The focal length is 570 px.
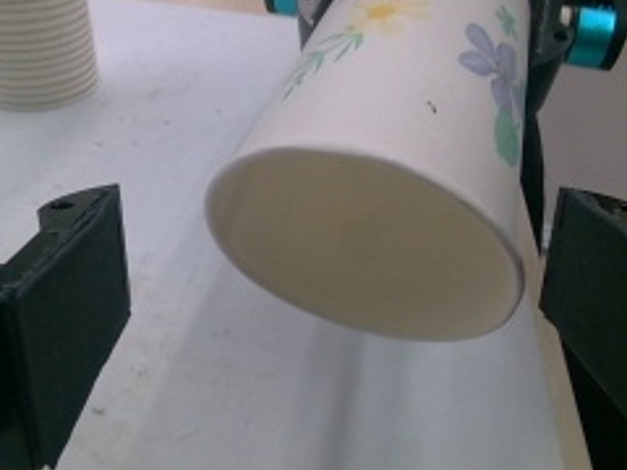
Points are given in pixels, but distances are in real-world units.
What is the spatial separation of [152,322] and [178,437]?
0.050 m

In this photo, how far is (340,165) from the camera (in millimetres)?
98

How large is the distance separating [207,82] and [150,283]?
0.615ft

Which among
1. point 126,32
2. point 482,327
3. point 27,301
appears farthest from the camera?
point 126,32

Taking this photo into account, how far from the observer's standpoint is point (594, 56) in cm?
14.9

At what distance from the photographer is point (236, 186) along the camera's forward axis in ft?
0.357

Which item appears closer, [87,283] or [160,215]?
[87,283]

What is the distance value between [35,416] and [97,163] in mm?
242

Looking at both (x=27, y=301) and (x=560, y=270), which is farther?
(x=560, y=270)

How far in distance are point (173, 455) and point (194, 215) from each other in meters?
0.120

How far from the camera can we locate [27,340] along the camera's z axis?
7.0cm

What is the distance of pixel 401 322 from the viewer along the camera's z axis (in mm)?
125

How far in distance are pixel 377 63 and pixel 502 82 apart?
0.029 metres

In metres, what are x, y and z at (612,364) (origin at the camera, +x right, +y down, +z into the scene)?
(0.046, 0.020, 0.090)

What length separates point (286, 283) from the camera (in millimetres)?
127

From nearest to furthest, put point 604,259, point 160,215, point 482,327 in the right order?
point 604,259
point 482,327
point 160,215

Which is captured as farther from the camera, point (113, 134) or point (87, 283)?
point (113, 134)

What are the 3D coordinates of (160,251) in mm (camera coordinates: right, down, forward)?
(-68, 7, 247)

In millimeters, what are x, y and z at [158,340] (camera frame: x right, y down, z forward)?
(-59, 40, 212)

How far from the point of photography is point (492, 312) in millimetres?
113

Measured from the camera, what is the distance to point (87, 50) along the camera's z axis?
1.099 ft

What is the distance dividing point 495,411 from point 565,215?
0.403ft

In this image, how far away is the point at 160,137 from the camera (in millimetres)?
318
